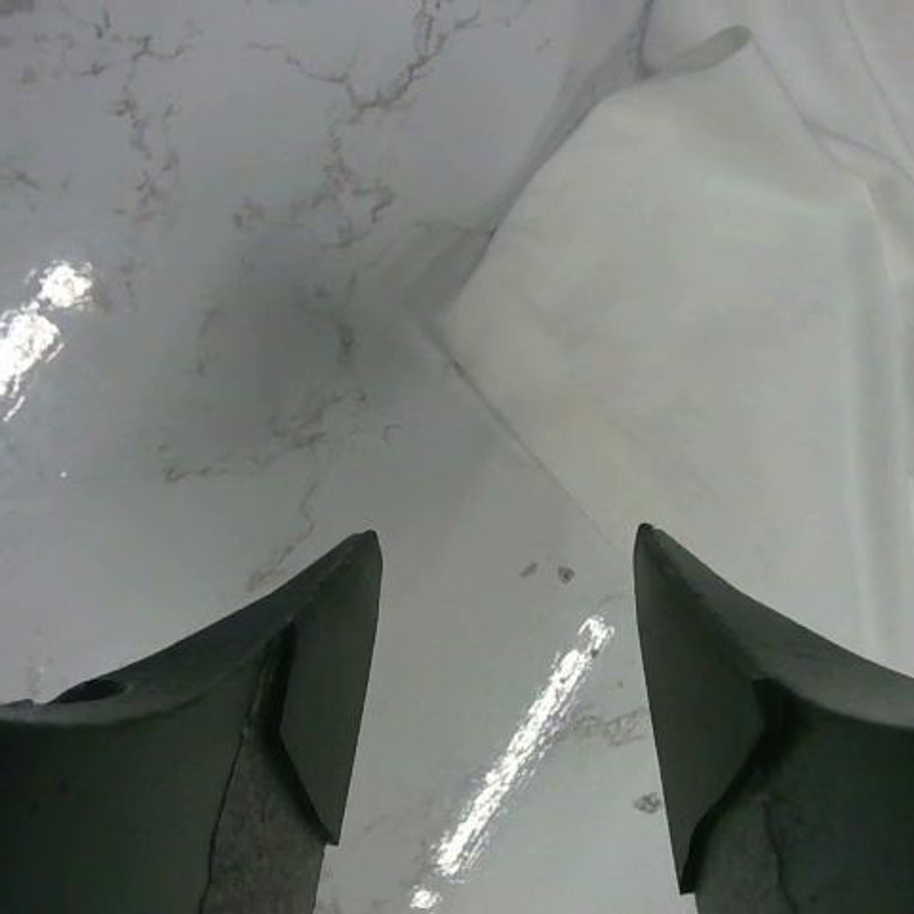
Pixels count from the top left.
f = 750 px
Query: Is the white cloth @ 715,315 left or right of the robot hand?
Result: Right.
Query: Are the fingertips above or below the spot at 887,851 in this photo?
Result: Above.
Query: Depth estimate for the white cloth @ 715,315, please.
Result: 22.0 centimeters.
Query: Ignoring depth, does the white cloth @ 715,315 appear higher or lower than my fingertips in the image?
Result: Higher.
